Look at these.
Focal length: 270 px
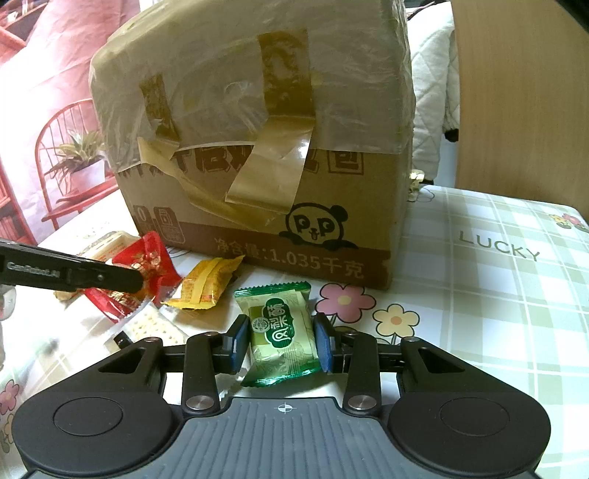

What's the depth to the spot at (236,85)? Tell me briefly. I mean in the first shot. The depth is 14.4 centimeters.
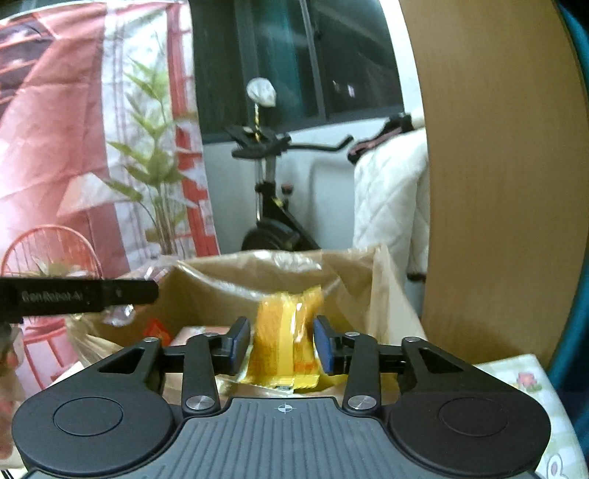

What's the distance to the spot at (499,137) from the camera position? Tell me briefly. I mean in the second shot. Looks like 31.7 centimeters.
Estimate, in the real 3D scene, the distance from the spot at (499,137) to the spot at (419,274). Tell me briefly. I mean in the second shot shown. About 45.6 centimeters apart.
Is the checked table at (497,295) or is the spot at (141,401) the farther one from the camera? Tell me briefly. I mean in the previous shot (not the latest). I think the checked table at (497,295).
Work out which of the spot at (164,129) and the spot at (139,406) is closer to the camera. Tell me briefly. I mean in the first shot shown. The spot at (139,406) is closest.
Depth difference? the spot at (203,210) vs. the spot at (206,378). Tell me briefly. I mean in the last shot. The spot at (203,210) is farther by 109.8 centimeters.
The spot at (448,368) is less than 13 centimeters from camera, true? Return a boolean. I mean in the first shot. True
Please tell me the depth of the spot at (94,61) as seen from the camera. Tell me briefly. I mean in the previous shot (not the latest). About 17.2 centimeters.
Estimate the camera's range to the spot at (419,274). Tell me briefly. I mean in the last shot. Roughly 70.0 centimeters from the viewpoint.
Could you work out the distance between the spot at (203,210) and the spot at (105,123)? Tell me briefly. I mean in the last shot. Just about 57.7 centimeters.
